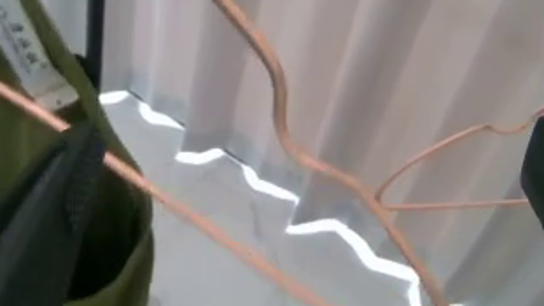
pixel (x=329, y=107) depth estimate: 55.7 in
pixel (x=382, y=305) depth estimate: 58.2 in
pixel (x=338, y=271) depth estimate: 60.3 in
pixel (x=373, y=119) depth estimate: 54.3 in
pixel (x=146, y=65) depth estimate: 67.9 in
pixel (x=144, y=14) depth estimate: 64.2 in
